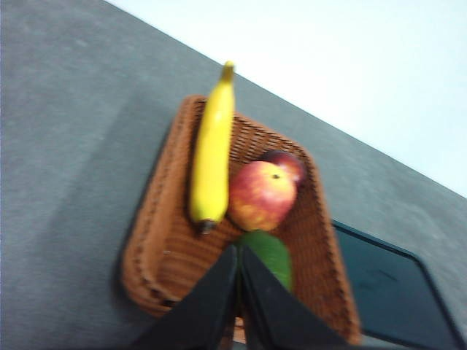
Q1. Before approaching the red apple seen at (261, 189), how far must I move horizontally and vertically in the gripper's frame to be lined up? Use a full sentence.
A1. It's 2.1 cm right and 5.6 cm down in the gripper's frame.

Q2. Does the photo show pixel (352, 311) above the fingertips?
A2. No.

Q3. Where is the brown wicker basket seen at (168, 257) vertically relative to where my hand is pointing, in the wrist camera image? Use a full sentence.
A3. In the gripper's frame, the brown wicker basket sits relative to its pointing line, up or down, at 9.8 cm down.

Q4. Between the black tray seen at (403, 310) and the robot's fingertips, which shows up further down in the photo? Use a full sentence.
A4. The black tray seen at (403, 310) is further down in the photo.

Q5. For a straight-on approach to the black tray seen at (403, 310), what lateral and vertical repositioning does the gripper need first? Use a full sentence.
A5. The in-plane displacement between the gripper axis and the black tray amounts to 20.8 cm right and 23.9 cm down.

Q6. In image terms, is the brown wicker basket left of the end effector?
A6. Yes

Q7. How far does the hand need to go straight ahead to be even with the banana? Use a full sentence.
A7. For the fingertips to be even with the banana, the arm must advance 20.9 cm.

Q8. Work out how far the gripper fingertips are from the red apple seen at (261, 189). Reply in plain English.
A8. Straight-line range from the fingertips to the red apple seen at (261, 189): 20.3 cm.

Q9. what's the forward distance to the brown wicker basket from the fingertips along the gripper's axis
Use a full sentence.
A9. In the gripper's forward direction, the gap from the tips to the brown wicker basket measures 14.2 cm.

